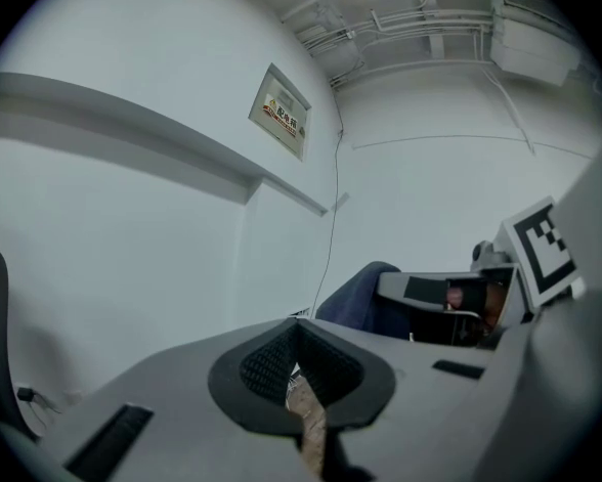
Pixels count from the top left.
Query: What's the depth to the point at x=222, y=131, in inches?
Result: It's 19.4 inches away.
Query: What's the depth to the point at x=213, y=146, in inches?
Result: It's 20.3 inches away.
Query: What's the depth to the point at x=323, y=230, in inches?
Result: It's 51.7 inches away.
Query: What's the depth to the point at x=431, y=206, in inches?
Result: It's 36.8 inches away.
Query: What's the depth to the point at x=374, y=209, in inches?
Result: It's 45.5 inches away.
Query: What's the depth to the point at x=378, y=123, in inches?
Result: It's 46.8 inches away.
